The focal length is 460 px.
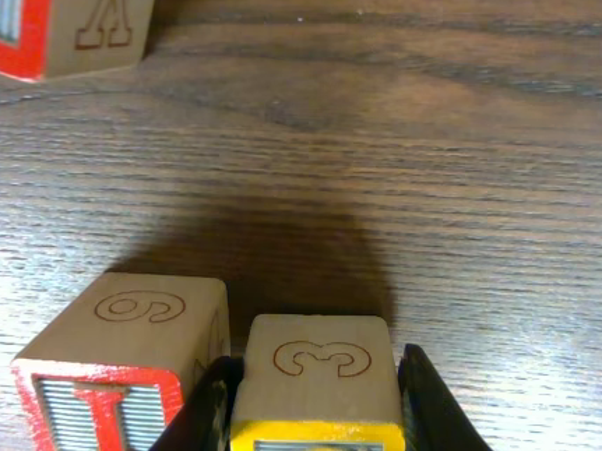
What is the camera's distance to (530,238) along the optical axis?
91mm

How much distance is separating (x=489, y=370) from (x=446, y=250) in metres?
0.033

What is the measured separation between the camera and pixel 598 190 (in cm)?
8.5

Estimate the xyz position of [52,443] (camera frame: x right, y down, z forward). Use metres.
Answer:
(-0.046, 0.040, 0.085)

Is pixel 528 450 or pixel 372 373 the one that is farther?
pixel 528 450

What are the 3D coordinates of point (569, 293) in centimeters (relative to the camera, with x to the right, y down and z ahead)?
(5.7, 1.4, 9.4)

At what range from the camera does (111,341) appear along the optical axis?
3.22 inches

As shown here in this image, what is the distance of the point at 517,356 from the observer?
0.102 metres

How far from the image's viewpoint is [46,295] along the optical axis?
11.0 cm

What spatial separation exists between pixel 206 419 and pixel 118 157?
0.182ft

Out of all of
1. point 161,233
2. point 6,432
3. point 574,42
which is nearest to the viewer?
point 574,42

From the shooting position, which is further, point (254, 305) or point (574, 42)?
point (254, 305)

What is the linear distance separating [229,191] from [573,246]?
0.071 m

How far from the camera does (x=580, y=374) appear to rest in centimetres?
10.2

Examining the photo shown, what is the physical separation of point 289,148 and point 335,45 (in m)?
0.021

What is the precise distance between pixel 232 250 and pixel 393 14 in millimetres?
56

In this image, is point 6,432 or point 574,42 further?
point 6,432

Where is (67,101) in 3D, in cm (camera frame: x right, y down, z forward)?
(-4.6, -2.5, 9.0)

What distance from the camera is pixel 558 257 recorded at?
9.2 centimetres

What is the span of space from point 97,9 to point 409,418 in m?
0.080

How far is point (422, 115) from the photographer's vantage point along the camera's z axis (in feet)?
0.275

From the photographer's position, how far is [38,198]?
0.100 metres

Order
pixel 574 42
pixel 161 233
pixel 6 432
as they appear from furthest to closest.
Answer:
pixel 6 432 > pixel 161 233 > pixel 574 42
